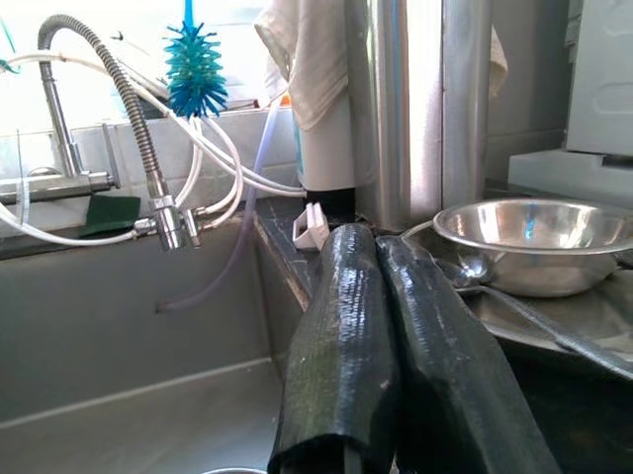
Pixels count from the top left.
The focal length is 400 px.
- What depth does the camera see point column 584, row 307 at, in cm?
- 22.9 cm
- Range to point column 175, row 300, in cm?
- 51.8 cm
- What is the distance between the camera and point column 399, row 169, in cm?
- 35.1 cm
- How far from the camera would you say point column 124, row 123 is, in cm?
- 50.0 cm
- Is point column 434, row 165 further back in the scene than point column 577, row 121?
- no
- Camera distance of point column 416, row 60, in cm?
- 32.4 cm
